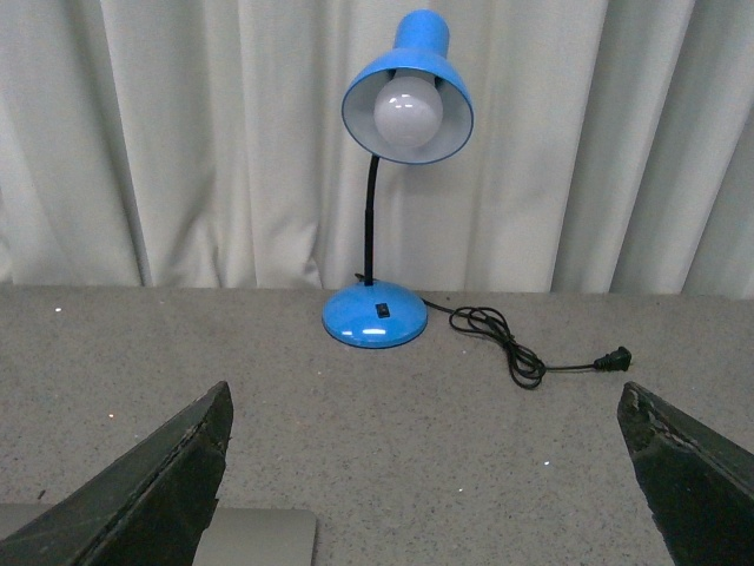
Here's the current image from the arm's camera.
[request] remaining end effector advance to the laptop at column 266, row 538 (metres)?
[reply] 0.135 m.
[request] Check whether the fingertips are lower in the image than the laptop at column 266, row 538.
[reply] No.
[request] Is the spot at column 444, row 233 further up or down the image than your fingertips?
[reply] Up.
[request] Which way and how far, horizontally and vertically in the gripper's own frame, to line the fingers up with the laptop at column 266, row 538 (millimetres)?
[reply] Left: 93 mm and down: 270 mm.
